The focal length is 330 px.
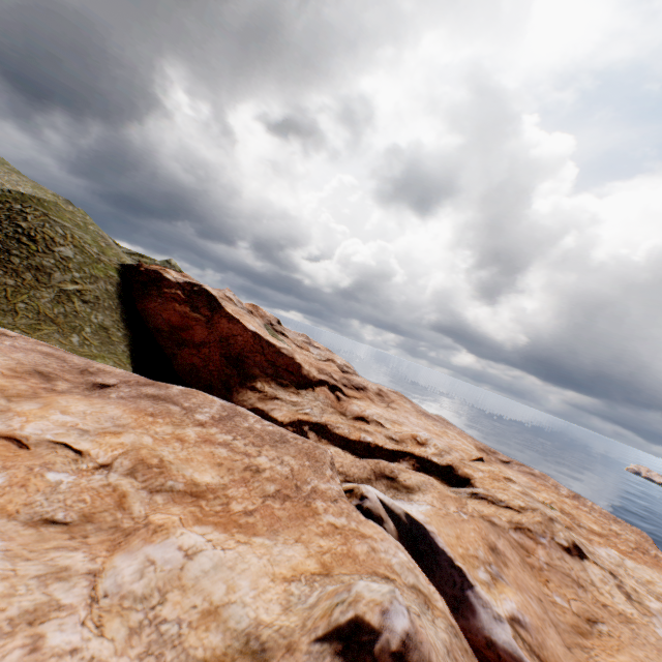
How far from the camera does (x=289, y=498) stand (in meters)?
15.5

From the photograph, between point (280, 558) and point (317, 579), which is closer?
point (317, 579)

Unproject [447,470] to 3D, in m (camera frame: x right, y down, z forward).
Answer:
(10.33, 12.35, 29.39)

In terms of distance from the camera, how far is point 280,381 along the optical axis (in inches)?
1444

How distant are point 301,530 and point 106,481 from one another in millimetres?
8148

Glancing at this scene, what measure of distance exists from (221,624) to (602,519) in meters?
51.0

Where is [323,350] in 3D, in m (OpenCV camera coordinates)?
(-1.38, 3.41, 58.91)

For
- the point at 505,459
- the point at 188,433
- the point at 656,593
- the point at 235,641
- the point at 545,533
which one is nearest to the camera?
the point at 235,641

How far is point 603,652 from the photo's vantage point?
1692 centimetres

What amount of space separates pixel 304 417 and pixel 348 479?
456 inches

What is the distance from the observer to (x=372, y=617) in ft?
29.3

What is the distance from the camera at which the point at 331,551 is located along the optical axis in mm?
13273

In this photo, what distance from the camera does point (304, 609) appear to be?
33.1 ft

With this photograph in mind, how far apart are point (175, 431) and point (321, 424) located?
15737 millimetres

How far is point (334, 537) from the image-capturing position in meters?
14.1

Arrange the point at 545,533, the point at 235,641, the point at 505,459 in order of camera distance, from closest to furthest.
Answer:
the point at 235,641, the point at 545,533, the point at 505,459

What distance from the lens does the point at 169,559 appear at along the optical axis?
431 inches

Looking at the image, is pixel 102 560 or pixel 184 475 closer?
pixel 102 560

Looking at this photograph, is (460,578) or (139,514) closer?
(139,514)

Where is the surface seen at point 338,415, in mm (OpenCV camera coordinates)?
(860, 9344, 36688)

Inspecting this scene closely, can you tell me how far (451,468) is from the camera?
97.1ft

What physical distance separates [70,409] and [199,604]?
1222cm

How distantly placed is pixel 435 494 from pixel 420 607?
8.96 metres
